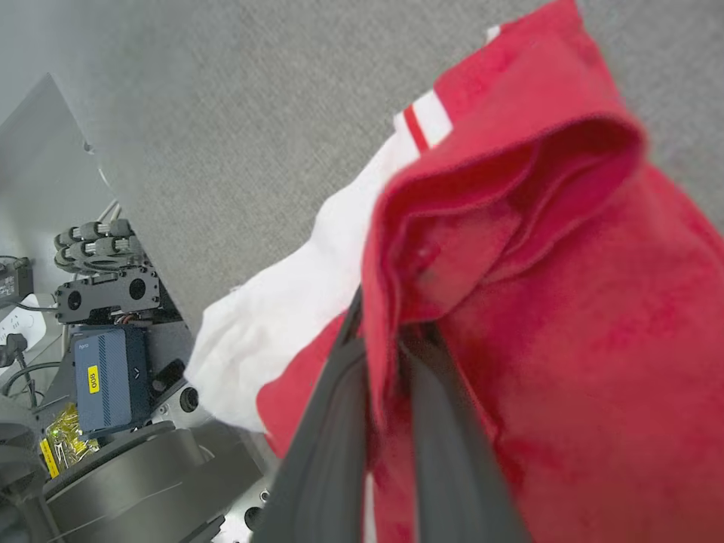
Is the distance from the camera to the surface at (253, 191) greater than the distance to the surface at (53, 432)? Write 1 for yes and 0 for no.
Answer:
0
